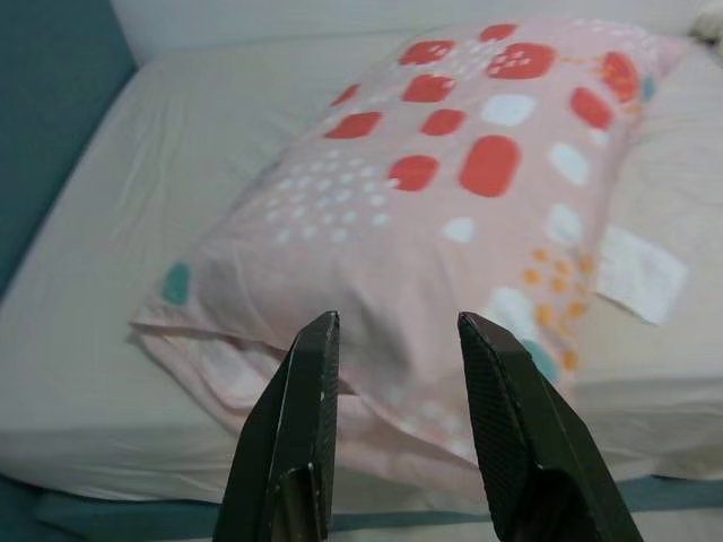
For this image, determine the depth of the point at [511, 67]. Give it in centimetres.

52.1

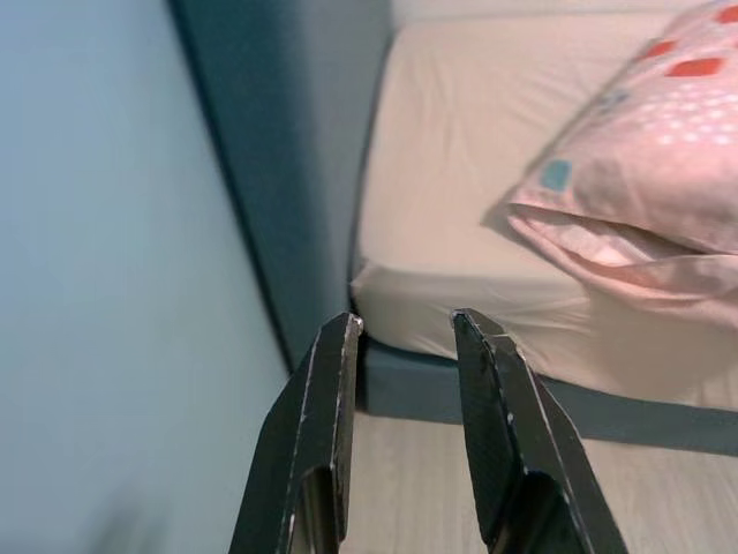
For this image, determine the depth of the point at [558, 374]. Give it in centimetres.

65.1

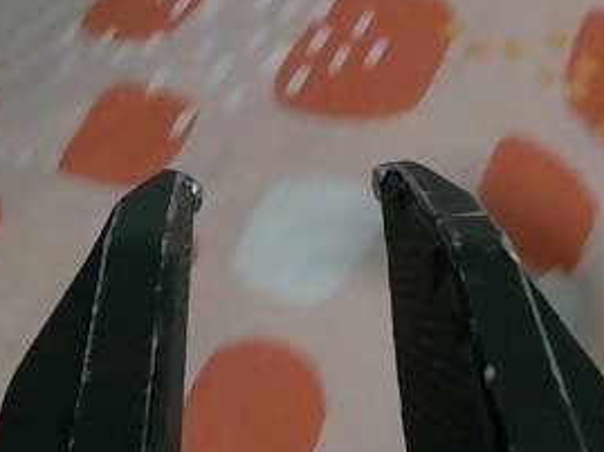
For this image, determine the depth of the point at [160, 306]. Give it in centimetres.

8.1

